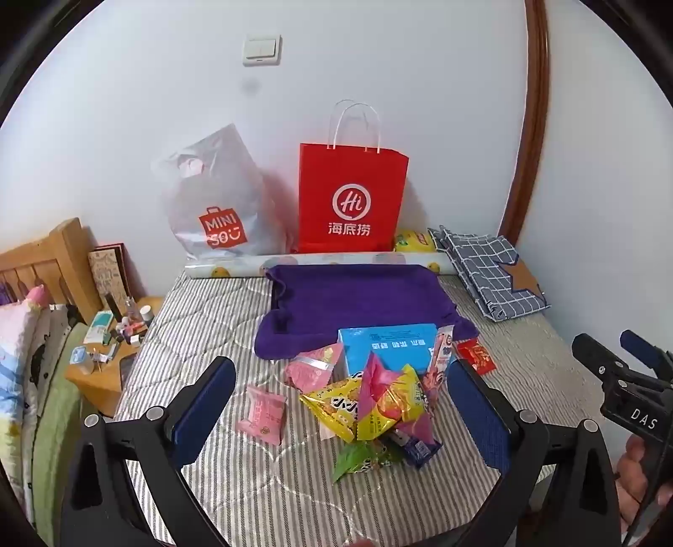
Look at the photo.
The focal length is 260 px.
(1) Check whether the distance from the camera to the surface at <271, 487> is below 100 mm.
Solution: No.
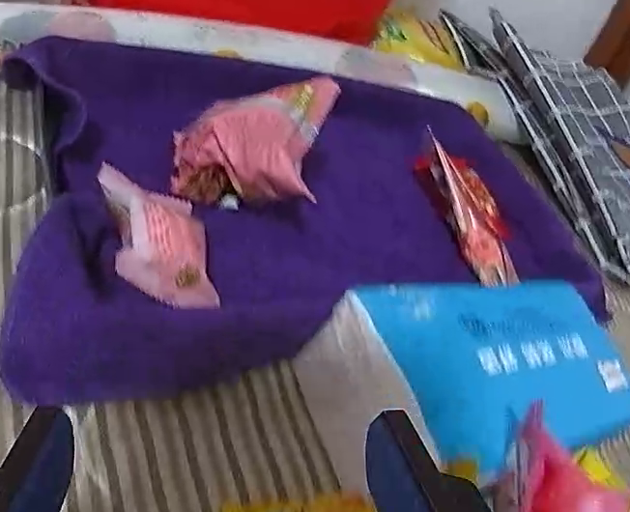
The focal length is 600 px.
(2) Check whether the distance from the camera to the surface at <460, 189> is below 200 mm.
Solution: No.
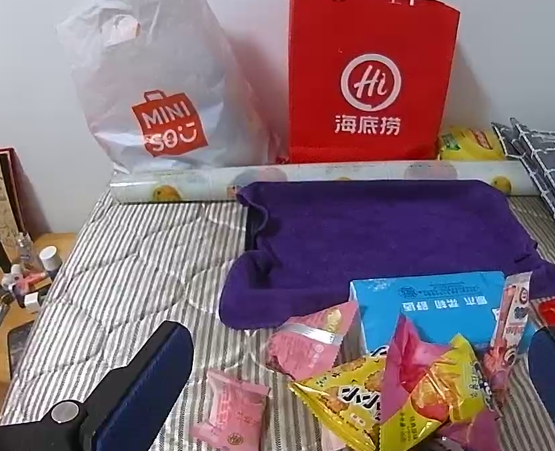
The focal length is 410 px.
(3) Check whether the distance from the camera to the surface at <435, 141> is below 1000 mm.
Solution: Yes.
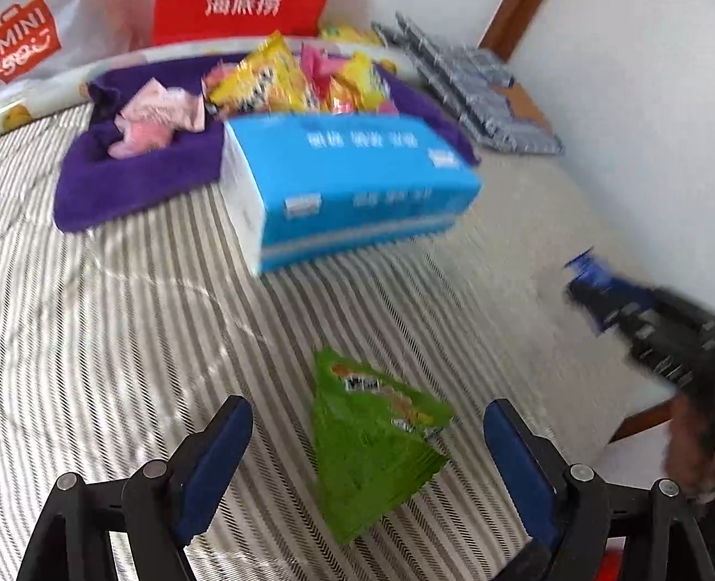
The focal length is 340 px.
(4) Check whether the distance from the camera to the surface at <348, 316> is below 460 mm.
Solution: Yes.
